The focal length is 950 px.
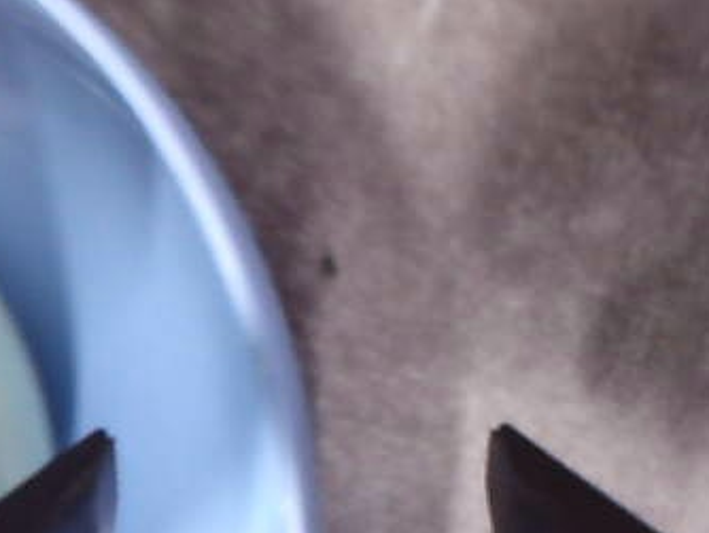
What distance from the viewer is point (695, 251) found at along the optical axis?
0.412 feet

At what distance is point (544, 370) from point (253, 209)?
0.171ft

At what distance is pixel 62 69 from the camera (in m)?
0.166

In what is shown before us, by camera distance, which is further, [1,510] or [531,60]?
[531,60]

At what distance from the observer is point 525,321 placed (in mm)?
137

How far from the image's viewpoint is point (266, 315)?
0.148m

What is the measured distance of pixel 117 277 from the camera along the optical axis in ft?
0.542

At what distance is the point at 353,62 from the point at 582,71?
3.4cm

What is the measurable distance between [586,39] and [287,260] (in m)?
0.057

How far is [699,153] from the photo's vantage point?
12.4 cm

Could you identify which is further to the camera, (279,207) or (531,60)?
(279,207)

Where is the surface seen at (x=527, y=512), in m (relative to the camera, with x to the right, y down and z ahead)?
(0.018, 0.026, 0.105)

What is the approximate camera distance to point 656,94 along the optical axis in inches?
4.90

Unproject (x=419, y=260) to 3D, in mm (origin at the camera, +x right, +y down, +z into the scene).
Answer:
(10, -1, 143)

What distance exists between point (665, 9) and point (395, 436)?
2.87 inches

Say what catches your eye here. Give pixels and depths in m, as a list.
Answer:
- plate [134, 277]: 0.164 m

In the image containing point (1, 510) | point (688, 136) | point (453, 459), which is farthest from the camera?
point (453, 459)

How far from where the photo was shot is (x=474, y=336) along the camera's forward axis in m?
0.141
